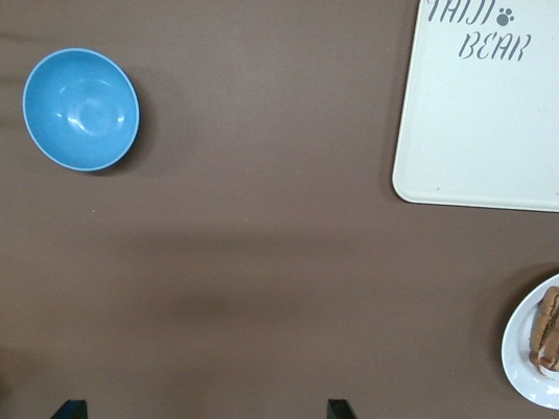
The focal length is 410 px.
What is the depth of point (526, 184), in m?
0.532
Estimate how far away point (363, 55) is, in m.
0.497
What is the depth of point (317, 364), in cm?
60.6
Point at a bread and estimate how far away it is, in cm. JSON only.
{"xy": [548, 334], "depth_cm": 55.5}
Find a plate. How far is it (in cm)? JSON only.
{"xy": [542, 391], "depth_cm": 59.1}
